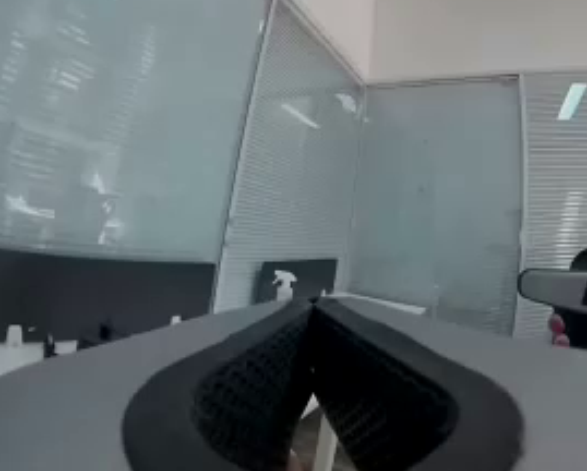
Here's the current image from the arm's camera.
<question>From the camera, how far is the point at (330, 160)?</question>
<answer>Roughly 2.03 m from the viewpoint.</answer>
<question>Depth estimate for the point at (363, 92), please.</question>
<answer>Around 2.32 m.</answer>
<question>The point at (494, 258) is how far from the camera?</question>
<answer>Depth: 1.91 m.</answer>
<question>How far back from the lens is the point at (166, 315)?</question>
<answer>Roughly 1.17 m from the viewpoint.</answer>
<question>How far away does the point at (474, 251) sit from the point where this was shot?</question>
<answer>1.97 m.</answer>
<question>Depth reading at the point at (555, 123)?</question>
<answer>Roughly 1.67 m.</answer>
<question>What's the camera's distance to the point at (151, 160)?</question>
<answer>Depth: 1.05 m.</answer>
